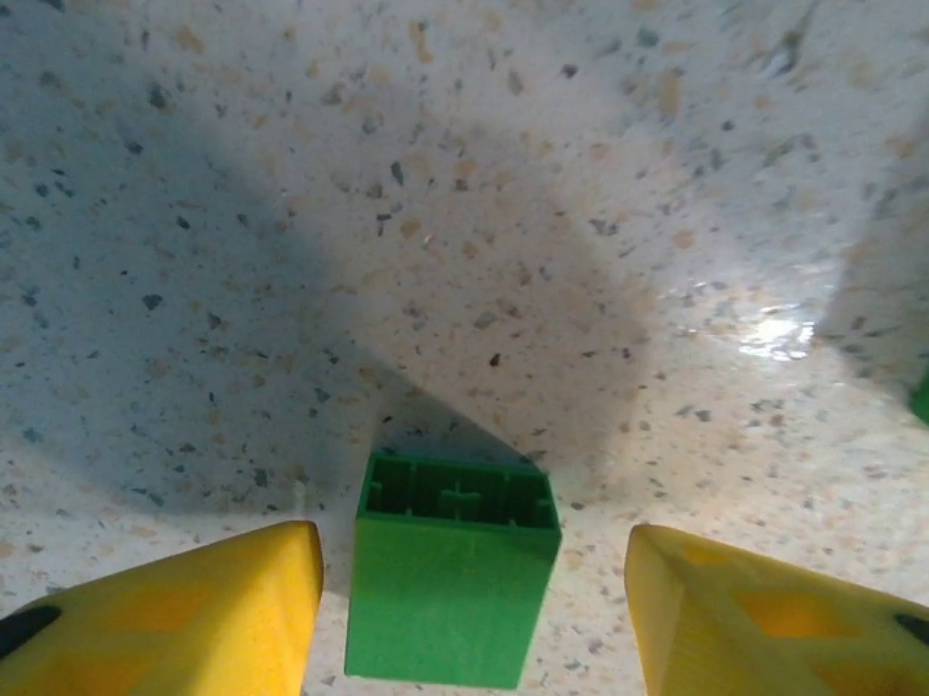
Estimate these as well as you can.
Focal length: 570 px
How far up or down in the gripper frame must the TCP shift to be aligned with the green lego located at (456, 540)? Jog 8 millimeters up.
